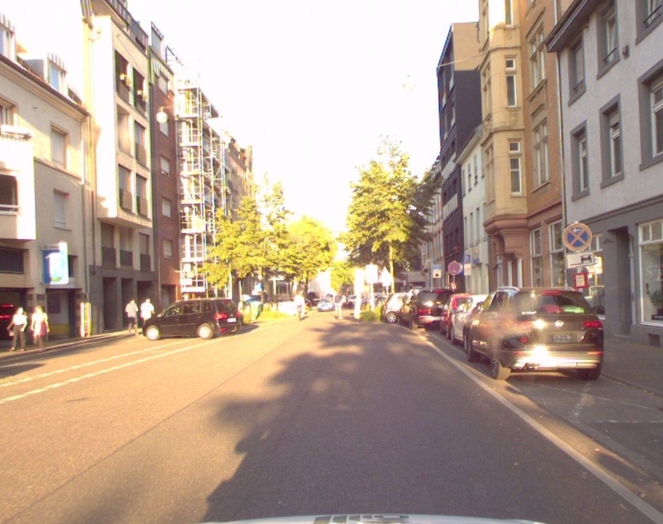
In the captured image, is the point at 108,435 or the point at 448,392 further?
the point at 448,392

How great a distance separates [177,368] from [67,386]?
2.54 meters

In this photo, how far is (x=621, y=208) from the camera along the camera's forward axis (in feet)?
50.0

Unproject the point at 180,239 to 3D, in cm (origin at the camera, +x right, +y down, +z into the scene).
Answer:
(-1056, -148, 4190)

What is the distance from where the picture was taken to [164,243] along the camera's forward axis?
39.7m

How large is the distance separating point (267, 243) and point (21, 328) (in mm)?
23217

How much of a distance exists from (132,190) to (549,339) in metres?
26.9

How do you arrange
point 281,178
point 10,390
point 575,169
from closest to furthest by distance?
point 10,390 → point 575,169 → point 281,178

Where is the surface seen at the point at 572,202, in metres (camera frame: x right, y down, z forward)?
(7.92, -1.92, 19.06)

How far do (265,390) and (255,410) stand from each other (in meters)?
1.60

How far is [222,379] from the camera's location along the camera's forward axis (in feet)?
37.4

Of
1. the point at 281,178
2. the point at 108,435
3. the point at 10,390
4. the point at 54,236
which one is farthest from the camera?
the point at 281,178

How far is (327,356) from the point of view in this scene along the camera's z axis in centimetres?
1471

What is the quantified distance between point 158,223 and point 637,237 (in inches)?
1190

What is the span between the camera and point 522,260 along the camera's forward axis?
24439mm

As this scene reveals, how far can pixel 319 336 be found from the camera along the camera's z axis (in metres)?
21.8

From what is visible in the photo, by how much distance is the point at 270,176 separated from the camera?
1796 inches

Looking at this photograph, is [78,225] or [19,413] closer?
[19,413]

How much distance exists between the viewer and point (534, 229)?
23.8 metres

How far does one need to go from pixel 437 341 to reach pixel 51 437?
44.2ft

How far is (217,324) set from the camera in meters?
23.4

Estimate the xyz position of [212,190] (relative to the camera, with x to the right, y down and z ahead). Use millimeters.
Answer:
(-9326, -5555, 47159)

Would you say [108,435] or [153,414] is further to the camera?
[153,414]
